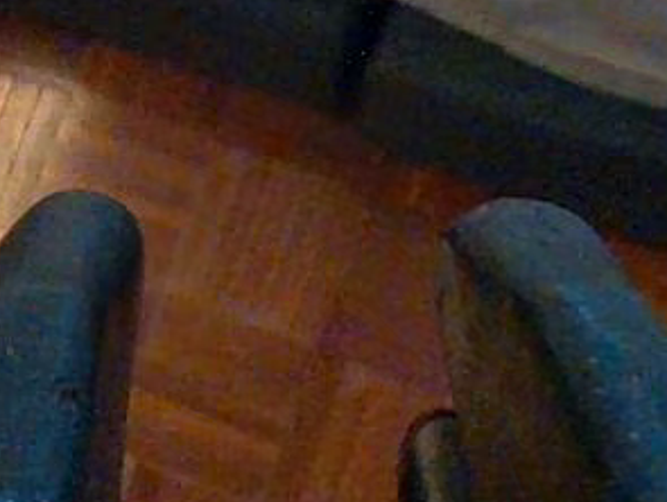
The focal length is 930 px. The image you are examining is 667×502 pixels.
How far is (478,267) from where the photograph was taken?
0.305 feet

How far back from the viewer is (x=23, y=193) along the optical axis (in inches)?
26.95

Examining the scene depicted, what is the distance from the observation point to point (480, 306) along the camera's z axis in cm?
9.2

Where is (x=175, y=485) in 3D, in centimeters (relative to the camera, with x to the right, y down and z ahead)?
(-11.9, 17.3, 67.7)

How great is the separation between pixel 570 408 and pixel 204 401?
630 mm

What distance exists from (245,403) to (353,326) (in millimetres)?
99

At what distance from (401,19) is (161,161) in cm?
33.7

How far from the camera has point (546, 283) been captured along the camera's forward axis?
3.22 inches

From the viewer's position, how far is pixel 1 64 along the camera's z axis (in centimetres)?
69.1

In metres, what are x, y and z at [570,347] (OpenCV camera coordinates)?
(0.018, 0.007, 0.074)

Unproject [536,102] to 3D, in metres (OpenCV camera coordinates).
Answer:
(0.087, -0.065, 0.403)

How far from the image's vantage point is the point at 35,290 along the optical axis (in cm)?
7.5

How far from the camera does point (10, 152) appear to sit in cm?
68.8

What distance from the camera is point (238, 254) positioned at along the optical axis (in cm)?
68.4

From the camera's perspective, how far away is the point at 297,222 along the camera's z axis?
68.7 cm
